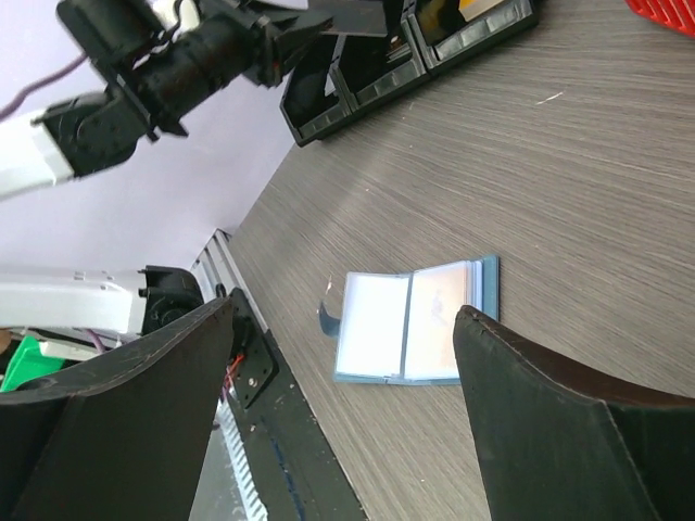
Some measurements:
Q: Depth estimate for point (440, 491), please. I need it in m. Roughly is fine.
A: 0.30 m
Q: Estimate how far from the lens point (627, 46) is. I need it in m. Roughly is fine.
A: 0.34 m
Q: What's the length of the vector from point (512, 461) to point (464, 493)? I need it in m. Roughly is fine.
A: 0.23 m
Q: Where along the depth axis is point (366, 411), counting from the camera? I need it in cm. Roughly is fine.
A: 38 cm
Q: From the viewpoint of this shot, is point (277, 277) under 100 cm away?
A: Yes
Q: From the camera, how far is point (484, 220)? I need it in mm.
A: 372 mm
